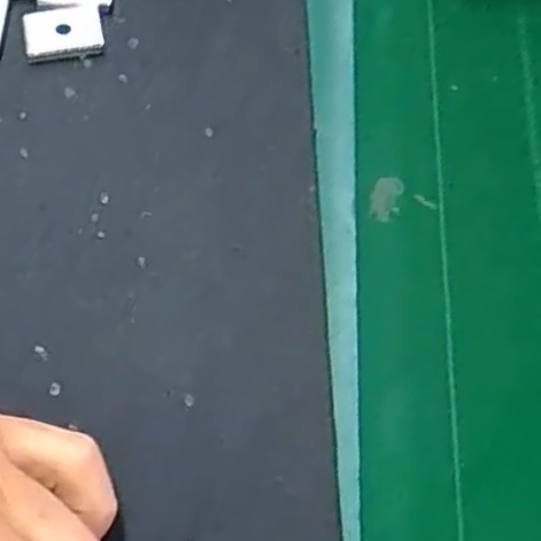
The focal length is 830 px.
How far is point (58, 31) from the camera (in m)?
0.304
